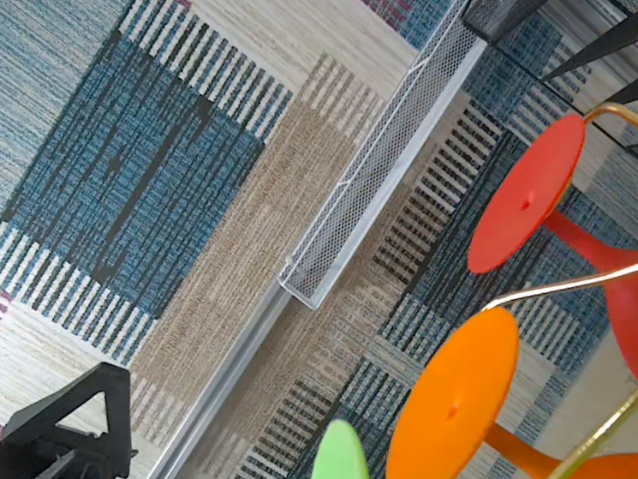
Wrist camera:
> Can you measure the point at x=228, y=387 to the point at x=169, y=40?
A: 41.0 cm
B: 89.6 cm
A
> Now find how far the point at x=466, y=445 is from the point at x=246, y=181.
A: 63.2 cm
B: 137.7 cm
A
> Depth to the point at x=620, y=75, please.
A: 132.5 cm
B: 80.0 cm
B
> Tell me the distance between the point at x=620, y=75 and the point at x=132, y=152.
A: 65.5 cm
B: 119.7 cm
A
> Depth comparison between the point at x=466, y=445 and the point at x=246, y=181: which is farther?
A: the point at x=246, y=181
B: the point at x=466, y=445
A
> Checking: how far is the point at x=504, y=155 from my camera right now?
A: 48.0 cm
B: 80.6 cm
B
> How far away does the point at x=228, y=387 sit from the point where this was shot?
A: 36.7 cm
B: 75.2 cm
B
